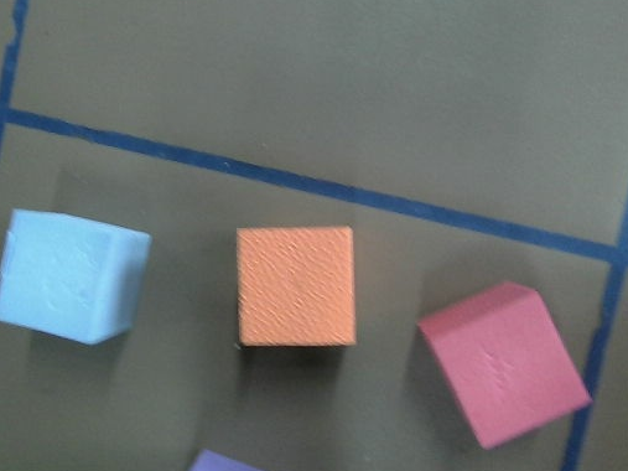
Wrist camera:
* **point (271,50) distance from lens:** 14.0 inches.
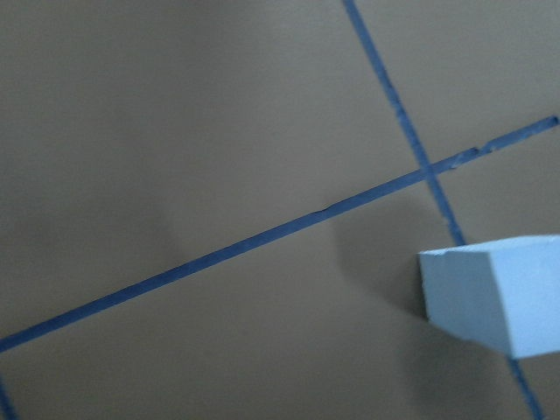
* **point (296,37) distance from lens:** 13.6 inches.
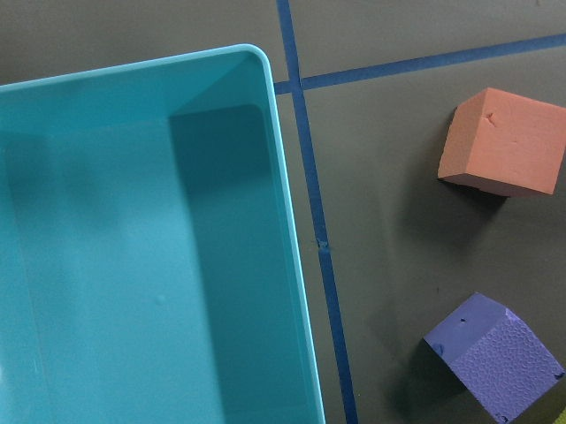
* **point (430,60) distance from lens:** 13.3 inches.
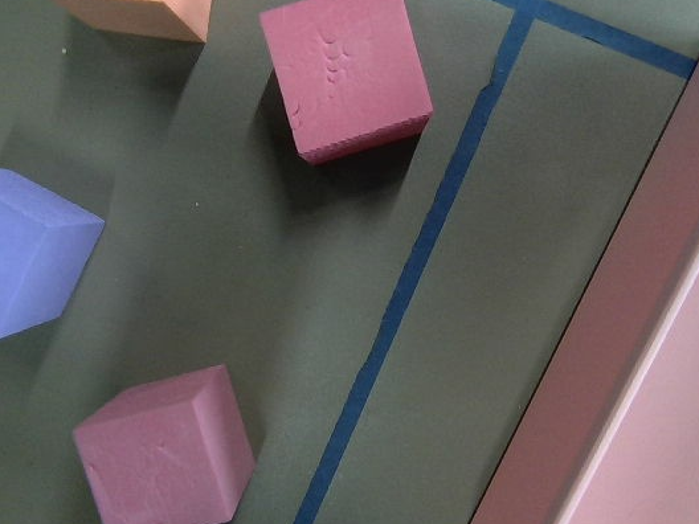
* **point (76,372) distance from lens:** 13.1 inches.
